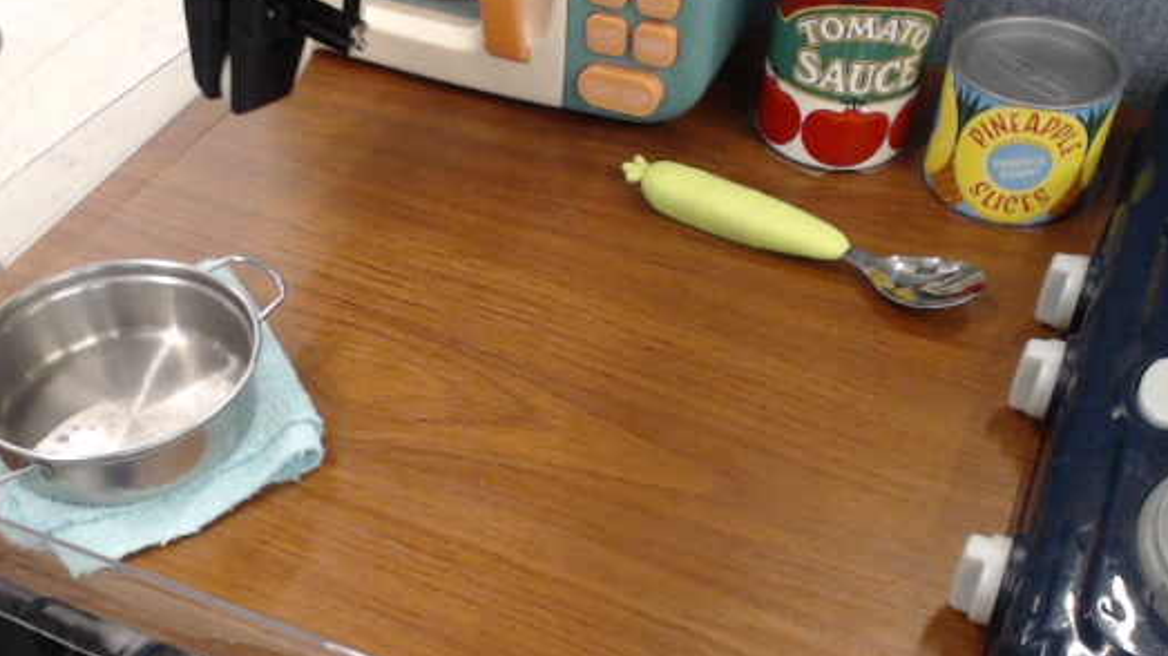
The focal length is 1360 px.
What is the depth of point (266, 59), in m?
0.486
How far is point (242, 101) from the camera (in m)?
0.501
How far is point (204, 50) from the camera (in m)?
0.499
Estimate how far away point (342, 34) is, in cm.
47.0
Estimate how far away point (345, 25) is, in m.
0.470
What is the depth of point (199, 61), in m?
0.503
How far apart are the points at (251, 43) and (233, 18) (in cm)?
3.0
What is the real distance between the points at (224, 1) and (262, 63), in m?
0.030
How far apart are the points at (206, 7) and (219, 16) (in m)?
0.009
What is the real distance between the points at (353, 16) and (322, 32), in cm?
1.3
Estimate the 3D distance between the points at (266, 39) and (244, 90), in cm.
2.6
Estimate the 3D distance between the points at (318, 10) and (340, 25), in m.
0.013
